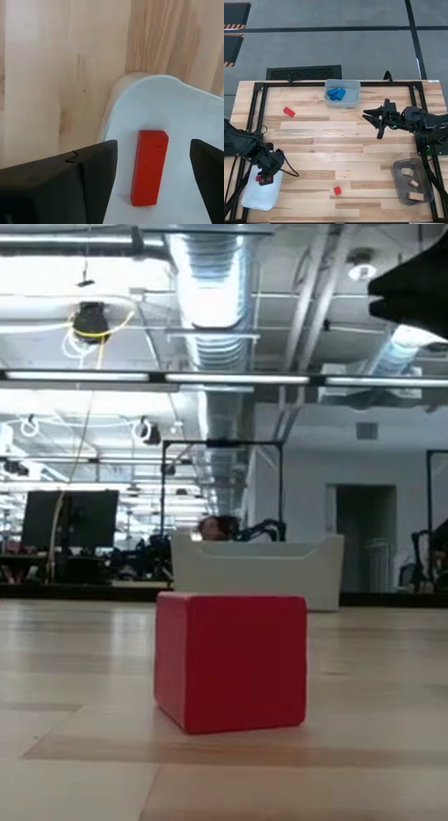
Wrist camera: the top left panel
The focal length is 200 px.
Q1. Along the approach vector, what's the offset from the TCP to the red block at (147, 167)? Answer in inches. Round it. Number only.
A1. 3

